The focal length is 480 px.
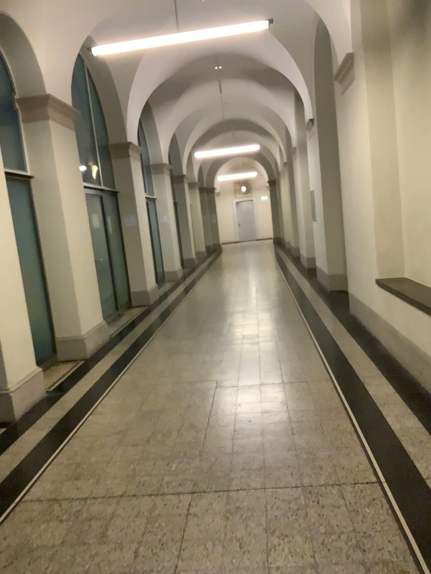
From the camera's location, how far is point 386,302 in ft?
15.0

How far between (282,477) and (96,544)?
1.04m

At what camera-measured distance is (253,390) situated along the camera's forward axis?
4.08 meters

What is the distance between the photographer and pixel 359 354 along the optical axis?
4684 millimetres

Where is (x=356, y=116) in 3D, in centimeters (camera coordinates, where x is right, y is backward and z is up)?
(145, -491, 167)

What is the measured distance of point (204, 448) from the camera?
3123 mm

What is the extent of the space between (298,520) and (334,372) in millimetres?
2108

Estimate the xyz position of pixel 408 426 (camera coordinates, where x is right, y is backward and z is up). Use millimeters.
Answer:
(1267, -3145, -950)

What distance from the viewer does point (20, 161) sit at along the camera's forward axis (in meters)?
4.61

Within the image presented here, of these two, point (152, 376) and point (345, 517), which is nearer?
point (345, 517)

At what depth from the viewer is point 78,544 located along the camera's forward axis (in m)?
2.31

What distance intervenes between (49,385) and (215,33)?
3.53 meters

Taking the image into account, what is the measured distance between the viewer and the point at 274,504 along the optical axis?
8.09 feet

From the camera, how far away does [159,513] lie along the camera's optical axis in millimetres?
2490

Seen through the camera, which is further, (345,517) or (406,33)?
(406,33)

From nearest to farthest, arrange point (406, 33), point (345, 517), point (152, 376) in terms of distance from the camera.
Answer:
point (345, 517) → point (406, 33) → point (152, 376)

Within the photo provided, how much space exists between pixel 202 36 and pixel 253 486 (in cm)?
343

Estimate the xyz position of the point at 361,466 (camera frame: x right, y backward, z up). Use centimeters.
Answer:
(84, -274, -106)

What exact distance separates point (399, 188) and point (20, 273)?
3.72 meters

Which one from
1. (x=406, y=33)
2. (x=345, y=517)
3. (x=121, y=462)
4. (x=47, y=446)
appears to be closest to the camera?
(x=345, y=517)

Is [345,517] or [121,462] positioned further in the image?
[121,462]

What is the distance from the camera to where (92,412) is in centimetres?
393

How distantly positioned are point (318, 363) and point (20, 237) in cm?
306
